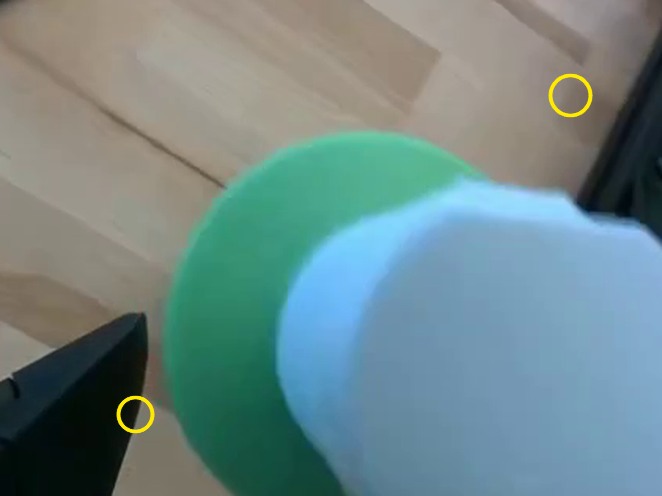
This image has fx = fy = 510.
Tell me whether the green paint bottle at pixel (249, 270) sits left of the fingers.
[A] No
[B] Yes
B
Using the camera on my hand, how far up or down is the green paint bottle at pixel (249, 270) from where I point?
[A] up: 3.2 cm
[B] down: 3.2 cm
A
